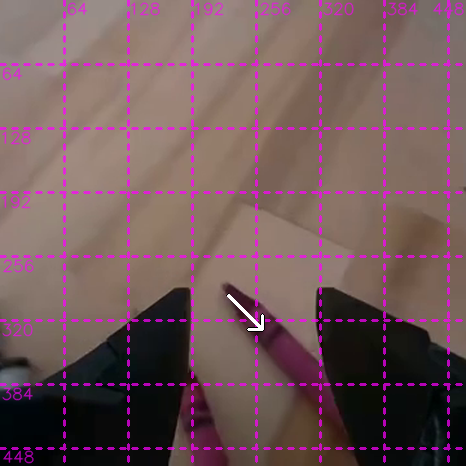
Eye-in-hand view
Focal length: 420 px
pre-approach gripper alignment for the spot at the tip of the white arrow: right by 2 millimeters / down by 16 millimeters
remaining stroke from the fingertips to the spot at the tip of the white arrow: 16 millimeters
